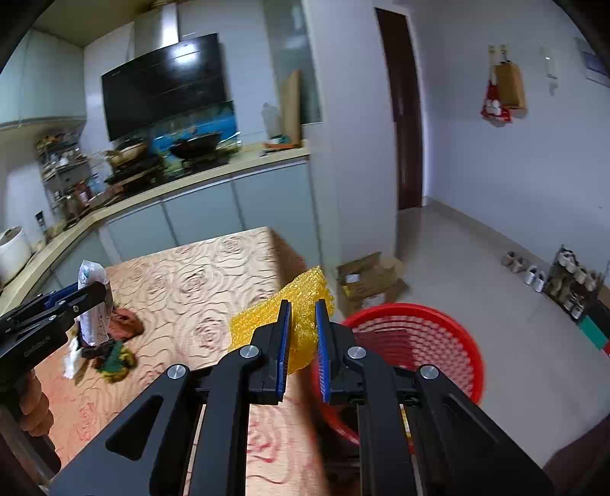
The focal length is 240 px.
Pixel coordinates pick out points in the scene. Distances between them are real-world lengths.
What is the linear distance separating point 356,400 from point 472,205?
7.163 ft

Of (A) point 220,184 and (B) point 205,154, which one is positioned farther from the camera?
(B) point 205,154

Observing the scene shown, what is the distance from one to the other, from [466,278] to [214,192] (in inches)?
60.52

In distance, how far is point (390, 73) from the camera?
1.511 metres

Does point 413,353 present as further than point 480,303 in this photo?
No

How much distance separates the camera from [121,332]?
0.288m

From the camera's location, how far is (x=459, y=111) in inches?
54.06

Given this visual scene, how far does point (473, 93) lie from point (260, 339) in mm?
2118

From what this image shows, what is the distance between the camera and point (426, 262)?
1424 mm

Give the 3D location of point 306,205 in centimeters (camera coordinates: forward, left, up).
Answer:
(121.4, -1.5, 23.3)

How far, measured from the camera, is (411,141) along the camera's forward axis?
6.117ft

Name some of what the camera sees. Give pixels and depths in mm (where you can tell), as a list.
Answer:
- red basket [419,336]: 303 mm
- cardboard box [370,279]: 1036 mm
- bag [96,325]
- yellow bubble-wrap sheet [260,314]: 140 mm

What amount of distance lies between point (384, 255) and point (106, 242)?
151.4 cm

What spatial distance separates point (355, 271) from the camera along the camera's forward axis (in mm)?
1133

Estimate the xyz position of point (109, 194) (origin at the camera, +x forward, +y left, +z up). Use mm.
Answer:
(1139, 1295, 378)

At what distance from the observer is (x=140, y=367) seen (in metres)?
0.248

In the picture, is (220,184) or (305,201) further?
(305,201)

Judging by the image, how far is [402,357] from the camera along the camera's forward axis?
1.072 feet
